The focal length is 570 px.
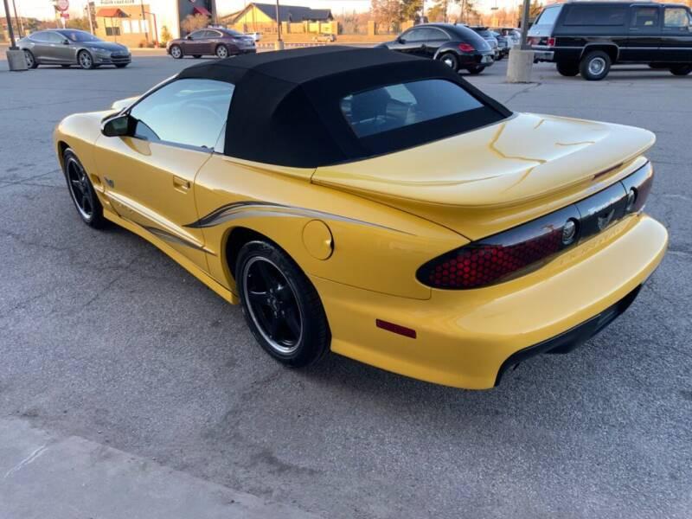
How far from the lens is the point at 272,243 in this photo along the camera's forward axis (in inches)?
108

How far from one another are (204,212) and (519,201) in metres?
1.75

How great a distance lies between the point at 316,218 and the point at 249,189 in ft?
1.70

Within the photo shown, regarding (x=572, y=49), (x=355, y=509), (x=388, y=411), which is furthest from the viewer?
(x=572, y=49)

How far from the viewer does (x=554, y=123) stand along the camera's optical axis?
10.5ft

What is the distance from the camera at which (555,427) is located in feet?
8.20

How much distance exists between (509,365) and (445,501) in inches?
22.1

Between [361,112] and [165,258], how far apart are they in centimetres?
225

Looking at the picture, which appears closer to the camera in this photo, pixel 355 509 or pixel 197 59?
pixel 355 509

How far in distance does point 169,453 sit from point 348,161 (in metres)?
1.48

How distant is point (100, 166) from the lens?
429cm

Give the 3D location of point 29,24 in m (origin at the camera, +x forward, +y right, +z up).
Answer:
(78.94, -43.59, 32.38)

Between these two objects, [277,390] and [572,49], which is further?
[572,49]

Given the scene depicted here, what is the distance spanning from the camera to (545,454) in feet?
7.72

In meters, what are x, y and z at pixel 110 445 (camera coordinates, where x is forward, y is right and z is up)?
(2.46, -1.01, -0.80)

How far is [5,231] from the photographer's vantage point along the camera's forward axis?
16.4ft

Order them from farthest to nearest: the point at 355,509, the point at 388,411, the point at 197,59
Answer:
the point at 197,59
the point at 388,411
the point at 355,509

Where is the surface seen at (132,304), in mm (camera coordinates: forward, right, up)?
(3725, -1387, -295)

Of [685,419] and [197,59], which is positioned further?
[197,59]

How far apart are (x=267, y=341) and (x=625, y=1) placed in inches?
627

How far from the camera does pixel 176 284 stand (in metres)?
4.01

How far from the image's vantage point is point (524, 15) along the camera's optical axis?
1424 cm

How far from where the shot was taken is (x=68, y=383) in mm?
2914
